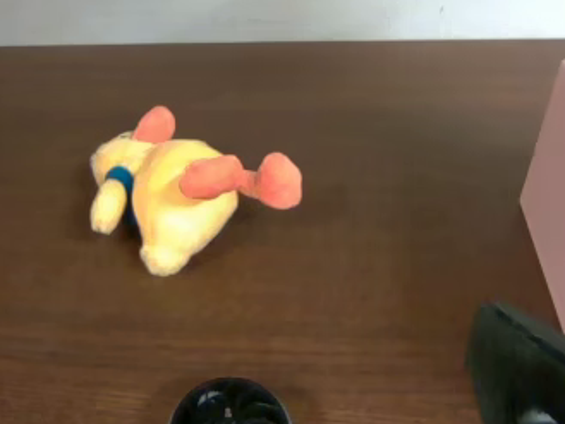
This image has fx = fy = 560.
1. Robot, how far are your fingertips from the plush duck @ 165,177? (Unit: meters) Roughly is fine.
About 0.23 m.
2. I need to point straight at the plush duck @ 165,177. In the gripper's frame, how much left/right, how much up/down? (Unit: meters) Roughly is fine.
Left 0.02 m, down 0.09 m.
